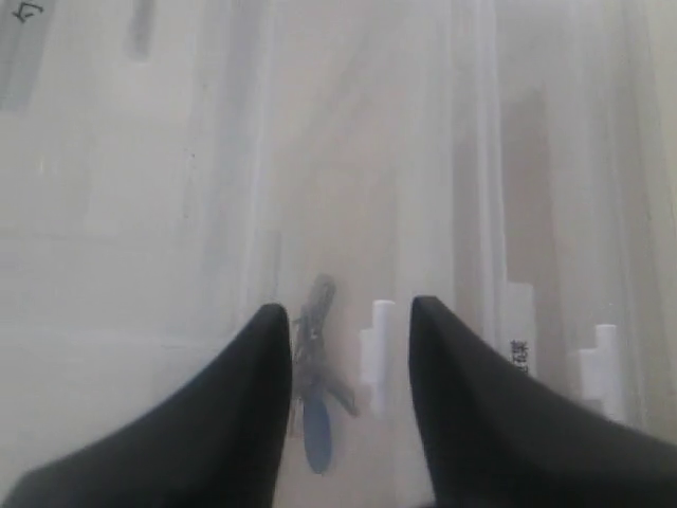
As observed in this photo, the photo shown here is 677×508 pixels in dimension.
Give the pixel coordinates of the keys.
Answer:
[315,365]

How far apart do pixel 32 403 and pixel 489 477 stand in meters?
0.130

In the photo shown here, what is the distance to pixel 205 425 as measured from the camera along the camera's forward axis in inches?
2.76

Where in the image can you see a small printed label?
(520, 361)

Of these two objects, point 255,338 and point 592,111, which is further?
point 592,111

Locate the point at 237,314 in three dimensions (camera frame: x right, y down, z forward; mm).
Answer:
(-32, 27, 168)

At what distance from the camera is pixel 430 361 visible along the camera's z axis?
95 millimetres

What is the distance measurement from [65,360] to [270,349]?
2.86 inches

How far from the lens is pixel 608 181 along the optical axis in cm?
20.6

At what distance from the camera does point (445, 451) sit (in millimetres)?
84

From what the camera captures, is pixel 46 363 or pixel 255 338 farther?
pixel 46 363

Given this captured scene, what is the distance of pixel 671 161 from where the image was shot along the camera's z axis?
0.185 metres

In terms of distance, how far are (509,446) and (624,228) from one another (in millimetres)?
162

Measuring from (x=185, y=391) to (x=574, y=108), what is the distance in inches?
7.81

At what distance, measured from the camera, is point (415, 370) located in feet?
0.342

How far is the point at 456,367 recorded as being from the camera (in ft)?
0.288

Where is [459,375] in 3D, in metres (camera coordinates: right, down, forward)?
(0.020, 0.024, 0.085)

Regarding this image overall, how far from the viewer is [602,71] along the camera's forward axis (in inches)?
8.56

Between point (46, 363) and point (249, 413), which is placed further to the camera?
point (46, 363)
